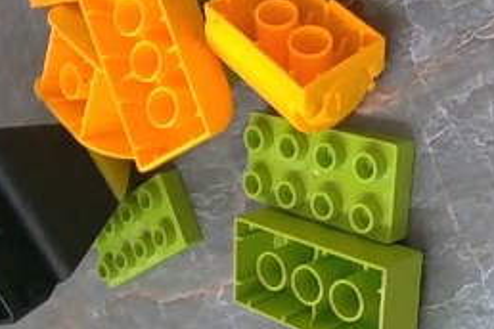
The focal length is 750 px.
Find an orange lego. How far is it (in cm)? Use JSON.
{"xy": [297, 46], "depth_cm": 22.3}
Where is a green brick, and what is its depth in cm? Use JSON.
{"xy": [343, 287], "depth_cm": 23.2}
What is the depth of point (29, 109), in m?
0.376
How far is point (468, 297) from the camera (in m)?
0.224
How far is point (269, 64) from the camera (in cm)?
21.3
